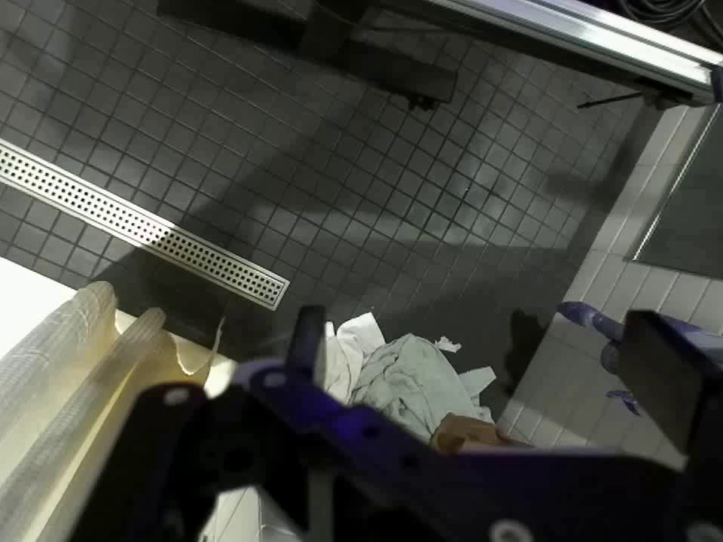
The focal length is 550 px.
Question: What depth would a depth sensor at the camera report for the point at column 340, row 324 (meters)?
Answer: It's roughly 1.30 meters from the lens.

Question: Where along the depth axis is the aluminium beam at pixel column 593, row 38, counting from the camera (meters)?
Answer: It's roughly 0.58 meters from the lens.

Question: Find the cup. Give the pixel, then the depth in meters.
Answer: I can't find the cup in this picture.

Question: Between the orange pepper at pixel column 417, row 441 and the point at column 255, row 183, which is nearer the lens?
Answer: I can't answer that: there isn't an orange pepper in the photo.

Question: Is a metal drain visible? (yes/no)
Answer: Yes.

